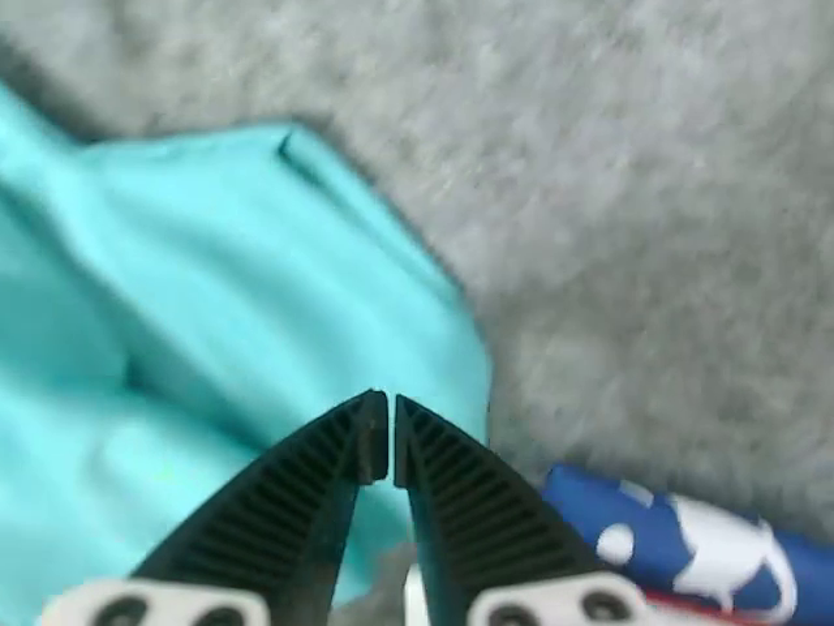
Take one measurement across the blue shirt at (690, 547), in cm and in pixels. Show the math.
Physical size ≈ 2.6 cm
Opposite edges: (675, 596), (704, 504)
Size in pixels = √((704 - 675)² + (596 - 504)²) = 96 px
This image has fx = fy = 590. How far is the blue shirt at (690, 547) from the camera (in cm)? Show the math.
Distance from the camera = focal length · physical size / size in pixels = 590 · 2.6 / 96 = 16.0 cm
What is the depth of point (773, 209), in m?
0.138
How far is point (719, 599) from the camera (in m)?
0.159
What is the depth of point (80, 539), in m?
0.182
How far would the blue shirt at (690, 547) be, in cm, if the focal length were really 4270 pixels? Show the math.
Distance from the camera = focal length · physical size / size in pixels = 4270 · 2.6 / 96 = 115.6 cm
